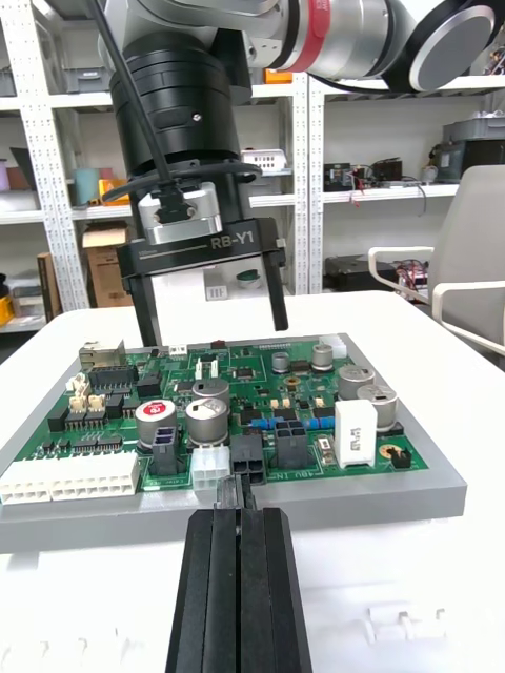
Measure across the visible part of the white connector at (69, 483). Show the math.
Actual size ~ 1.5 cm
Edge pixels: (68, 459), (71, 499)
Size in pixels = sqrt((71 - 68)**2 + (499 - 459)**2) = 40 px
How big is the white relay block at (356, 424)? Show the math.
Actual size ~ 2.6 cm
Edge pixels: (356, 400), (356, 464)
Size in pixels = 464 - 400 = 64 px
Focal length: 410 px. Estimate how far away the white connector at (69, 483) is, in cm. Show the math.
Distance from the camera = focal length * actual size / size in pixels = 410 * 1.5 / 40 = 15.4 cm
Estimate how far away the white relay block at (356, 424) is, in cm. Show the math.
Distance from the camera = focal length * actual size / size in pixels = 410 * 2.6 / 64 = 16.7 cm
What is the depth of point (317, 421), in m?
0.191
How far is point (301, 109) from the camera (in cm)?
212.9
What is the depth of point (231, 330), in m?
0.734
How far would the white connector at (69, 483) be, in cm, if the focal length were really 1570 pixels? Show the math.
Distance from the camera = focal length * actual size / size in pixels = 1570 * 1.5 / 40 = 58.9 cm
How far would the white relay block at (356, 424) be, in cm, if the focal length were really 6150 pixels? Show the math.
Distance from the camera = focal length * actual size / size in pixels = 6150 * 2.6 / 64 = 249.8 cm
